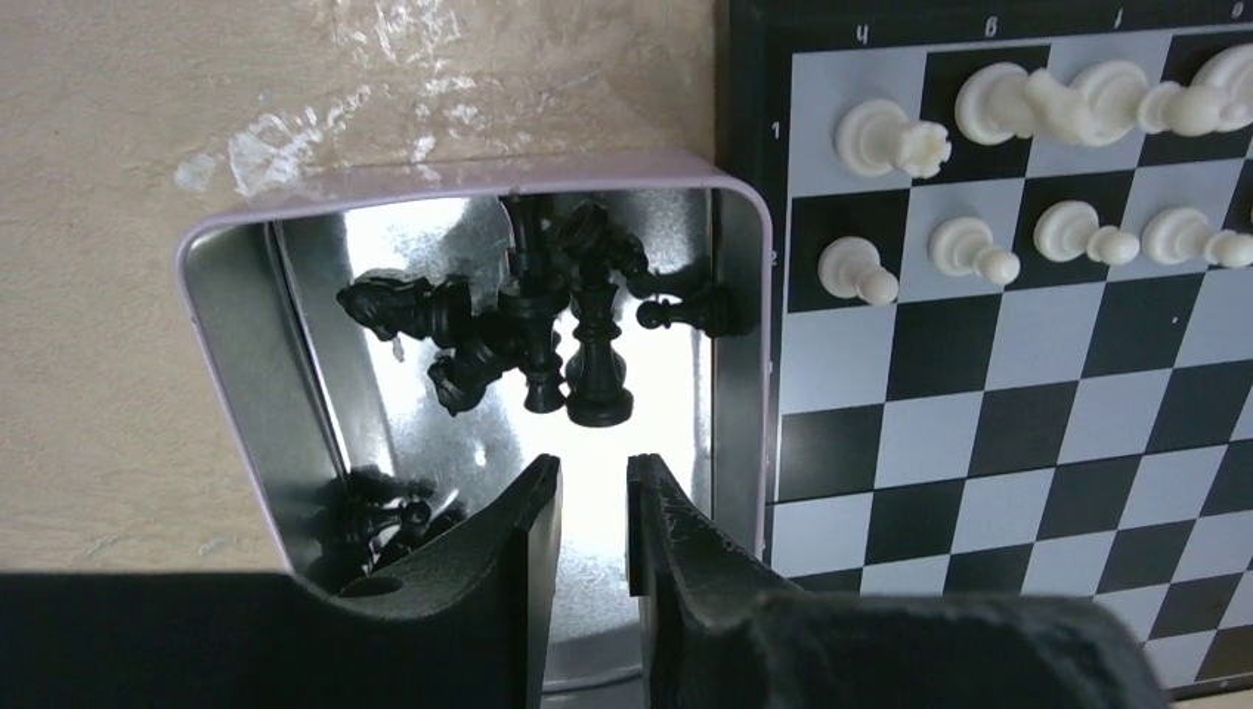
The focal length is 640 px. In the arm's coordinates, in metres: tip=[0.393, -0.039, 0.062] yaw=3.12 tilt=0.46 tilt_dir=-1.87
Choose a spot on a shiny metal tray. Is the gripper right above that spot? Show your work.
Shiny metal tray: at (333, 406)
Where the gripper would land: (593, 415)
Error right in the picture ≈ -0.073 m
Error up in the picture ≈ -0.003 m
Picture right, in the arm's axes = (cos(yaw), sin(yaw)) = (cos(3.12), sin(3.12)) = (-1.000, 0.022)
Picture up, in the arm's axes = (-sin(yaw), cos(yaw)) = (-0.022, -1.000)
Move = error right × picture right + error up × picture up = -0.073 × (-1.000, 0.022) + (-0.003) × (-0.022, -1.000) = (0.073, 0.001) m
Target = tip + move = (0.393, -0.039) + (0.073, 0.001) = (0.466, -0.038) m
Length of the move = √(0.073² + 0.001²) = 0.073 m
Lined up (within 0.02 m)? 0.073 ≥ 0.02, so no
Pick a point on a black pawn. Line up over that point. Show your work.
Black pawn: at (707, 310)
Where the gripper would land: (593, 415)
Error right in the picture ≈ 0.030 m
Error up in the picture ≈ 0.028 m
Picture right, in the arm's axes = (cos(yaw), sin(yaw)) = (cos(3.12), sin(3.12)) = (-1.000, 0.022)
Picture up, in the arm's axes = (-sin(yaw), cos(yaw)) = (-0.022, -1.000)
Move = error right × picture right + error up × picture up = 0.030 × (-1.000, 0.022) + 0.028 × (-0.022, -1.000) = (-0.031, -0.027) m
Target = tip + move = (0.393, -0.039) + (-0.031, -0.027) = (0.362, -0.066) m
Length of the move = √((-0.031)² + (-0.027)²) = 0.041 m
Lined up before moving (within 0.02 m)? 0.041 ≥ 0.02, so no
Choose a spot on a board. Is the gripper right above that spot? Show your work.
Board: at (1011, 446)
Where the gripper would land: (593, 415)
Error right in the picture ≈ 0.132 m
Error up in the picture ≈ -0.020 m
Picture right, in the arm's axes = (cos(yaw), sin(yaw)) = (cos(3.12), sin(3.12)) = (-1.000, 0.022)
Picture up, in the arm's axes = (-sin(yaw), cos(yaw)) = (-0.022, -1.000)
Move = error right × picture right + error up × picture up = 0.132 × (-1.000, 0.022) + (-0.020) × (-0.022, -1.000) = (-0.132, 0.023) m
Target = tip + move = (0.393, -0.039) + (-0.132, 0.023) = (0.261, -0.016) m
Length of the move = √((-0.132)² + 0.023²) = 0.134 m
Lined up (within 0.02 m)? 0.134 ≥ 0.02, so no
